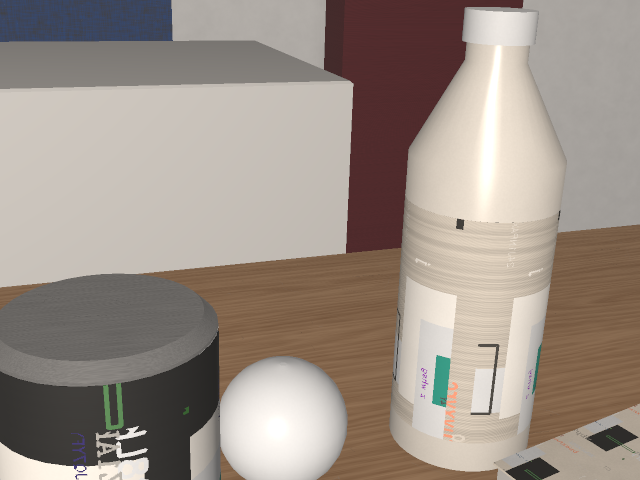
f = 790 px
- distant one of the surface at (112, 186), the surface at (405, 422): the surface at (112, 186)
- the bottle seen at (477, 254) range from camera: 327mm
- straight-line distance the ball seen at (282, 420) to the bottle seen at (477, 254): 104mm
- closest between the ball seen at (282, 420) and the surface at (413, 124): the ball seen at (282, 420)
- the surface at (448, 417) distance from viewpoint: 355mm
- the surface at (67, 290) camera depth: 241mm
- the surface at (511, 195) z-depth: 318mm
